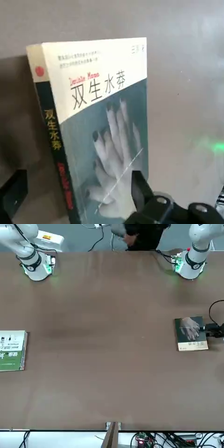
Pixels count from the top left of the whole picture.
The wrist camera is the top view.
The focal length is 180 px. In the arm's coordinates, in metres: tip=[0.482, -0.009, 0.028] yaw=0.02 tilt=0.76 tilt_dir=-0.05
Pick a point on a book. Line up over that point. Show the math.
Book: pixel (99, 121)
Going straight down, the gripper lands at: (80, 173)
Error right in the picture ≈ 0.019 m
Error up in the picture ≈ 0.044 m
Picture right, in the arm's axes = (cos(yaw), sin(yaw)) = (cos(0.02), sin(0.02)) = (1.000, 0.020)
Picture up, in the arm's axes = (-sin(yaw), cos(yaw)) = (-0.020, 1.000)
Move = error right × picture right + error up × picture up = 0.019 × (1.000, 0.020) + 0.044 × (-0.020, 1.000) = (0.018, 0.044) m
Target = tip + move = (0.482, -0.009) + (0.018, 0.044) = (0.500, 0.035) m
Distance to move = √(0.018² + 0.044²) = 0.048 m
Lined up already (within 0.02 m)? 0.048 ≥ 0.02, so no
